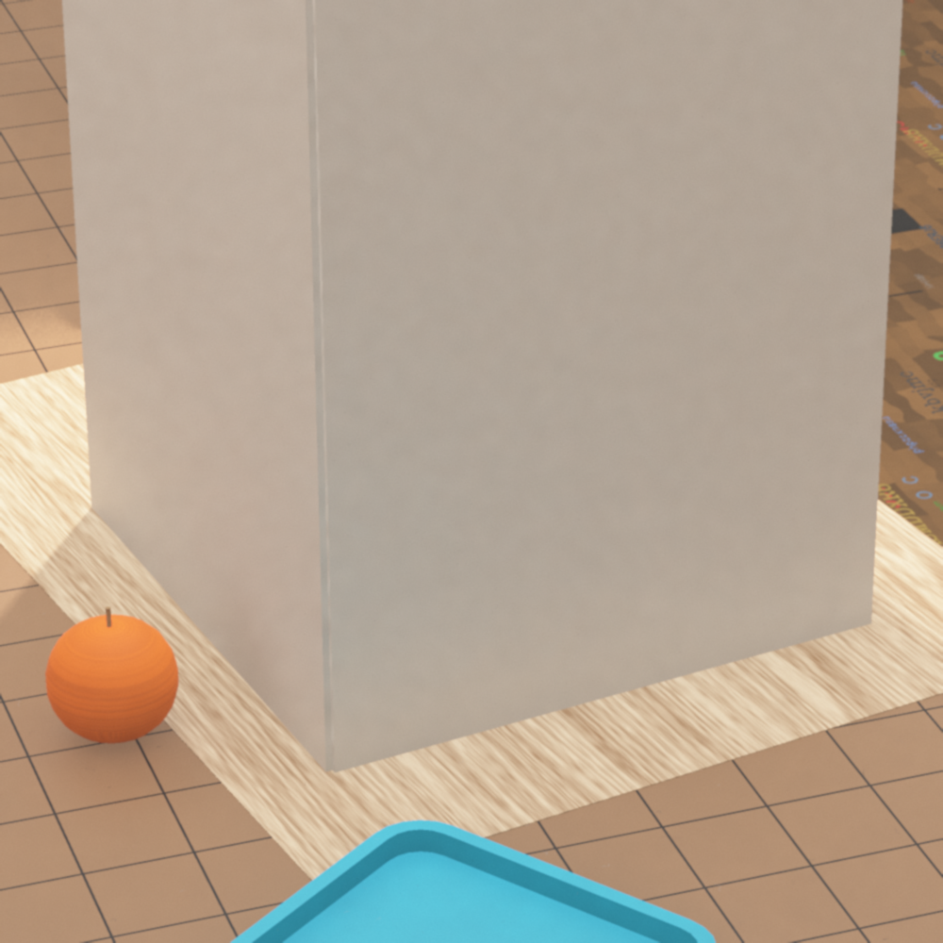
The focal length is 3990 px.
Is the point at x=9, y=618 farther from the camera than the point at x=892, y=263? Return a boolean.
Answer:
False
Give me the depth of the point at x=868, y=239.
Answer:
The estimated depth of the point at x=868, y=239 from the camera is 1.91 meters.
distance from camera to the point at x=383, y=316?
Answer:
In this image, the depth of the point at x=383, y=316 is roughly 1.80 meters.
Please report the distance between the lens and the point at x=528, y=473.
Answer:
As far as I can tell, the point at x=528, y=473 is 1.88 meters from the camera.
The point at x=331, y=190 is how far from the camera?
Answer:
The depth at the point at x=331, y=190 is 1.76 meters.
